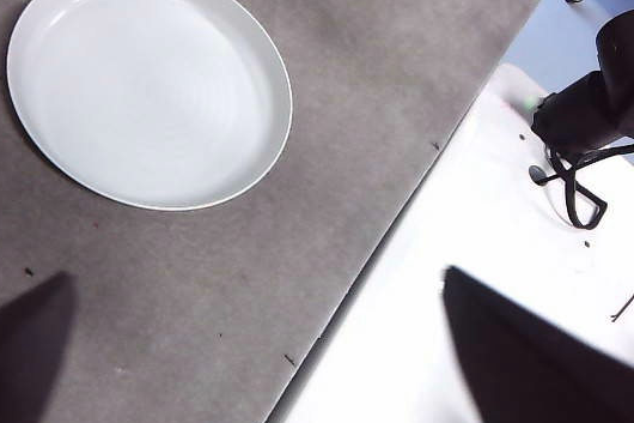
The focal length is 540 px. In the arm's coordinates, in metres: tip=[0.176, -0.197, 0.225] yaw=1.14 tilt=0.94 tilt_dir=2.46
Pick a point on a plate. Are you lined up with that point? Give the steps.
Plate: at (151, 89)
Going straight down, the gripper lands at: (138, 398)
Offset right in the image ~ -0.016 m, after correcting for the viewing angle (in raw pixels, the point is right of the landing spot)
Offset up in the image ~ 0.190 m
Image right, in the arm's axes = (cos(yaw), sin(yaw)) = (cos(1.14), sin(1.14)) = (0.418, 0.909)
Image up, in the arm's axes = (-sin(yaw), cos(yaw)) = (-0.909, 0.418)
Move = offset right * image right + offset up * image up = -0.016 * (0.418, 0.909) + 0.190 * (-0.909, 0.418) = (-0.179, 0.065) m
New position = tip + move = (0.176, -0.197) + (-0.179, 0.065) = (-0.003, -0.132) m
Length of the move = sqrt((-0.179)**2 + 0.065**2) = 0.190 m
Lined up (within 0.02 m)? 0.190 >= 0.02, so no
